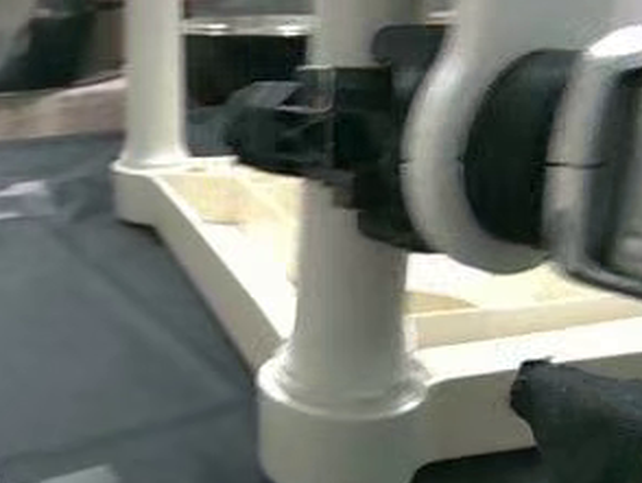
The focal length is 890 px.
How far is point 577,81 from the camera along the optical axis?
0.644 feet

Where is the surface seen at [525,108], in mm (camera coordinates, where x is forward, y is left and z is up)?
(212, -44, 29)

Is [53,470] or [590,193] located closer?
[590,193]

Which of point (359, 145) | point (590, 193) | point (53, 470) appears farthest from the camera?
point (53, 470)

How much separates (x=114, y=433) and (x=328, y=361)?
0.343 feet

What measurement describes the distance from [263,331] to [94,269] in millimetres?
172

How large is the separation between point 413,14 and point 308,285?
0.278ft

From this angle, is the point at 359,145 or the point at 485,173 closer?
the point at 485,173

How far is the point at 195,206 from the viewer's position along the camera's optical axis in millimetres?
560

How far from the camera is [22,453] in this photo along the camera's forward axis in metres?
0.320

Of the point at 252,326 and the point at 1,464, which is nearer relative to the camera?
the point at 1,464

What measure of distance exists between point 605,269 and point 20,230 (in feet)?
1.468

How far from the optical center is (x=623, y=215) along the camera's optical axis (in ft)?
0.630

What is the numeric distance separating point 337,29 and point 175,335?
20.8 cm

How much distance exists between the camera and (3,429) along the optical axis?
0.334 metres

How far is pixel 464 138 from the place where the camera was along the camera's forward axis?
0.220 meters

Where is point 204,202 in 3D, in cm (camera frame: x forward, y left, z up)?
(56.1, 7.5, 2.5)

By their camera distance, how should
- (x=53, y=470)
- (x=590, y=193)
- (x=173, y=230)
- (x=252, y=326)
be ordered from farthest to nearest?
(x=173, y=230) → (x=252, y=326) → (x=53, y=470) → (x=590, y=193)

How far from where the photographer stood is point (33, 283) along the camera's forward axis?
1.584 ft

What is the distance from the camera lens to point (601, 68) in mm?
191

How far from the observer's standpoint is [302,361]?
290 mm

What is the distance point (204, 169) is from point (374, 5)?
34.5cm

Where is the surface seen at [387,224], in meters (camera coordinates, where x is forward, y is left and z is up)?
(0.257, -0.018, 0.005)
